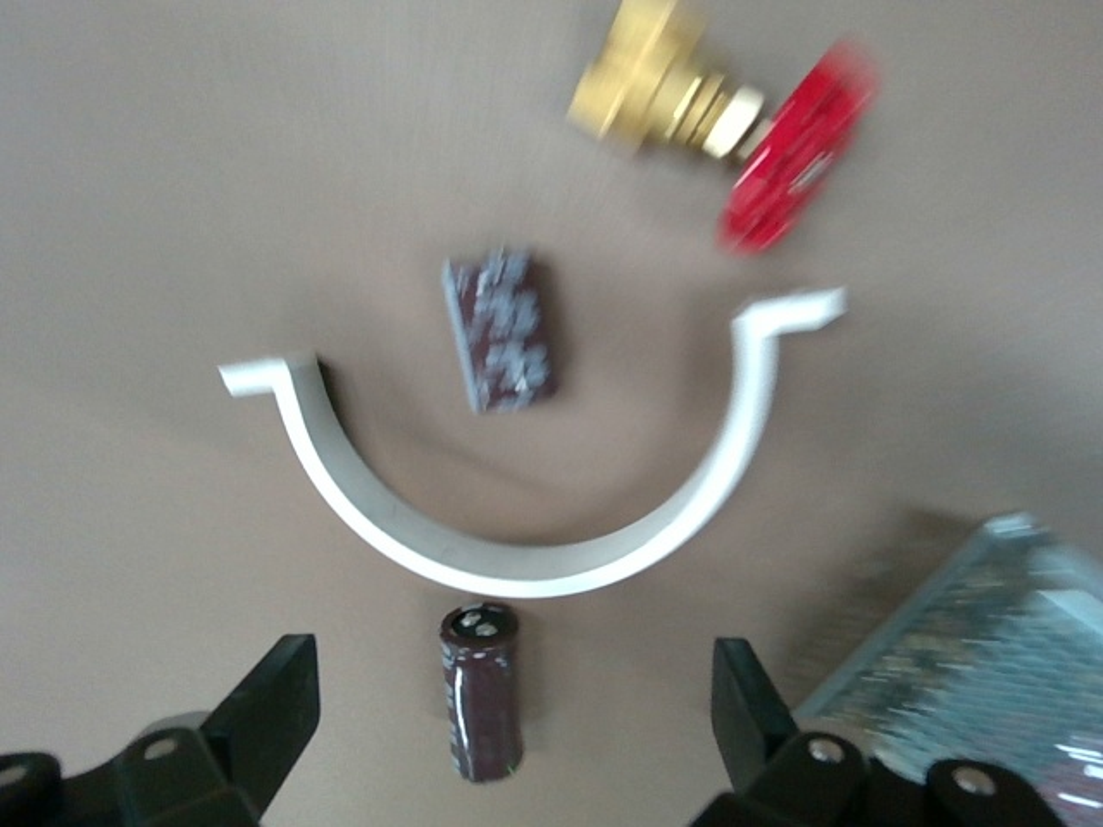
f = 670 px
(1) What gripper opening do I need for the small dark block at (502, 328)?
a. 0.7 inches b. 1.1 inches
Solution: b.
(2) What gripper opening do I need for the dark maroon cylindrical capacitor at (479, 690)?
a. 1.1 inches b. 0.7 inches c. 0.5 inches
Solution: a.
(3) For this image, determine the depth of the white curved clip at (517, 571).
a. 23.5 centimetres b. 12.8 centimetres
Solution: a.
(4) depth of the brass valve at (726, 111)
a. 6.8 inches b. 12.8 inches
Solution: a.
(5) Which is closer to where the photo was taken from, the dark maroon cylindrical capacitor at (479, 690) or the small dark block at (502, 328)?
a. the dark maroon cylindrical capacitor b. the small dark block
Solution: b.
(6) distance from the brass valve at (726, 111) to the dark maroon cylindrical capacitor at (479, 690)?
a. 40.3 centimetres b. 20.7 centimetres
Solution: b.
